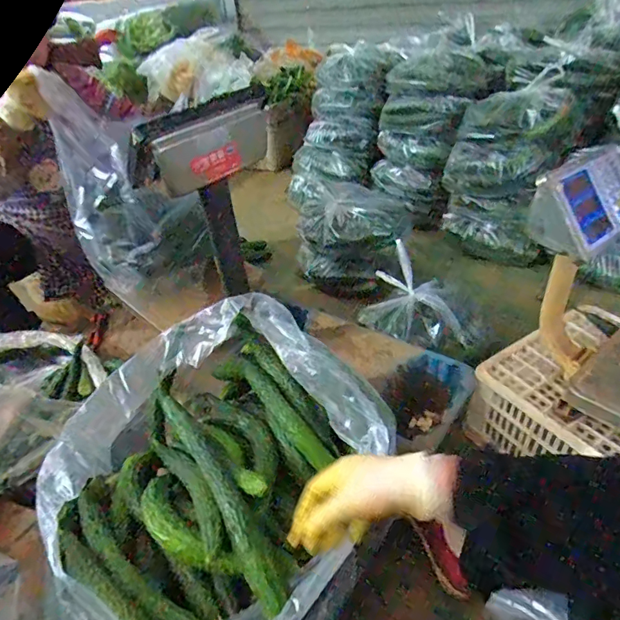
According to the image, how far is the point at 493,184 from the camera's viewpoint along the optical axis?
153.2cm

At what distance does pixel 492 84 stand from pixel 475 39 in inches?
11.15

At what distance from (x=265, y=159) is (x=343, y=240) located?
4.015 ft

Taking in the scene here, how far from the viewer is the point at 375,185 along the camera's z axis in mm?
1919

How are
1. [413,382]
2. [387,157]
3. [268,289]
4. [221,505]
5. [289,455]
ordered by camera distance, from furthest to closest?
[387,157] → [268,289] → [413,382] → [289,455] → [221,505]

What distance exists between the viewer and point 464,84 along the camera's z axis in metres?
1.670

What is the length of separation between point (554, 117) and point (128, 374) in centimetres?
148.9

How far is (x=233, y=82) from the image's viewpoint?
7.387 ft

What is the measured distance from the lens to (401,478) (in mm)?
419

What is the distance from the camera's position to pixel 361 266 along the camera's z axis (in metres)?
1.460

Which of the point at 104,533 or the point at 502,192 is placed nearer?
the point at 104,533

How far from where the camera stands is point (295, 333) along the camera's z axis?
0.707 meters

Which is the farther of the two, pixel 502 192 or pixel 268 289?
pixel 502 192

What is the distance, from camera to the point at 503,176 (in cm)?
151.5

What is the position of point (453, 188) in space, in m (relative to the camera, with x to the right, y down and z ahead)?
(0.525, -0.442, 1.657)

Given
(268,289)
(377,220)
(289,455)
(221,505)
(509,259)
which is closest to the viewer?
(221,505)

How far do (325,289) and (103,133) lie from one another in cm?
83.0

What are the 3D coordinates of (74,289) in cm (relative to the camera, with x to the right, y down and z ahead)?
(-67.3, -6.0, 130.1)

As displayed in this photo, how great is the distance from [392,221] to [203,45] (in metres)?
1.471

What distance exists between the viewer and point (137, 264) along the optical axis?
3.209ft

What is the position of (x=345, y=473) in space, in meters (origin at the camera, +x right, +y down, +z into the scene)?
(0.035, 0.162, 0.448)

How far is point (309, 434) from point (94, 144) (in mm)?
724

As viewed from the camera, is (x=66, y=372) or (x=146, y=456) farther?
(x=66, y=372)
